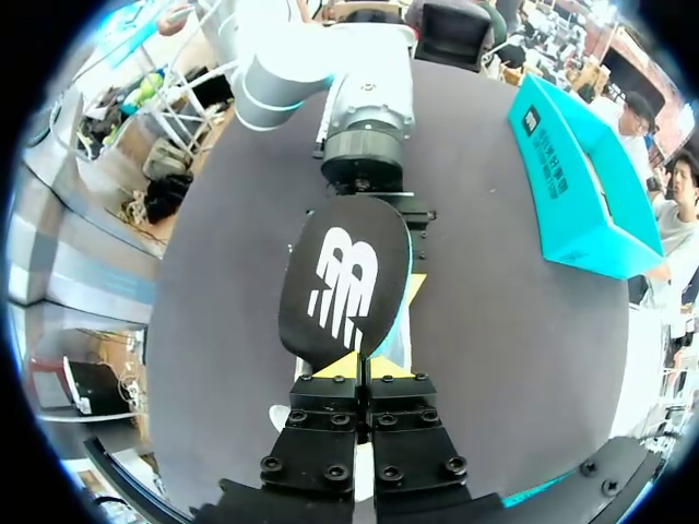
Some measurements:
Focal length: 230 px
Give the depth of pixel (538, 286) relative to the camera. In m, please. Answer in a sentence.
From the lens, pixel (538, 286) is about 0.270m away.
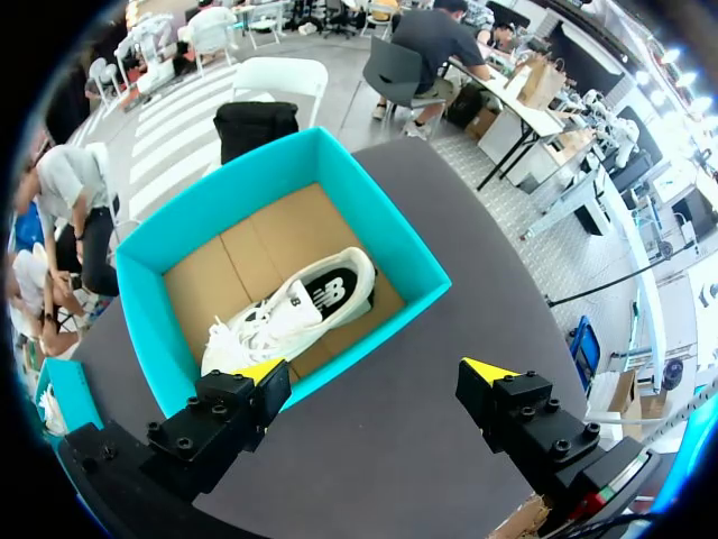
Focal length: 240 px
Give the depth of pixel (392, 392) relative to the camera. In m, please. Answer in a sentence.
From the lens, pixel (392, 392) is about 0.346m away.
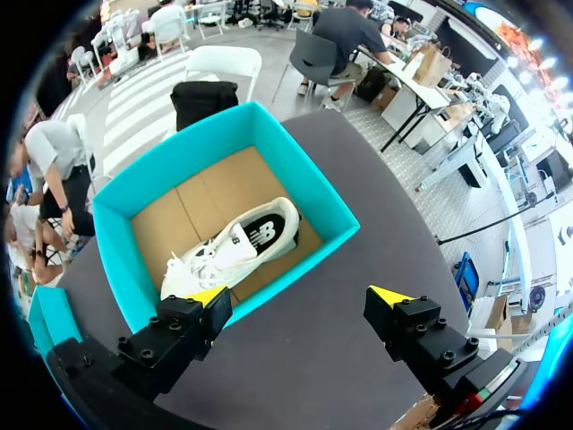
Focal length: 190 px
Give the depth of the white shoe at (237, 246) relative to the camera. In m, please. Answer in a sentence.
From the lens, the white shoe at (237, 246) is about 0.248m away.
